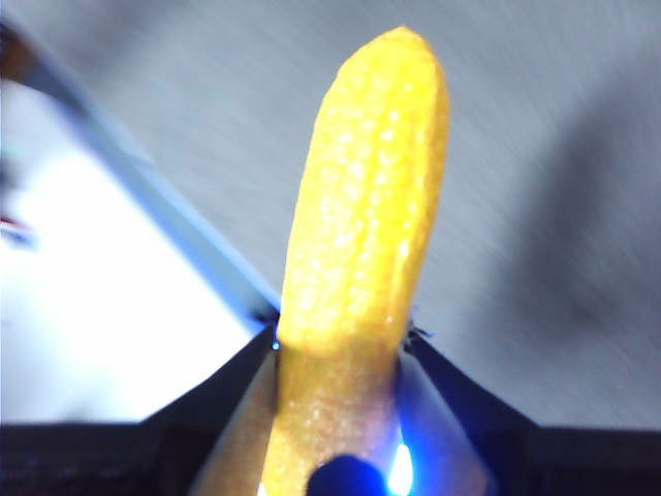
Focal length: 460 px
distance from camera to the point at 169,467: 0.075 m
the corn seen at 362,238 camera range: 0.114 m
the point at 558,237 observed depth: 0.238 m
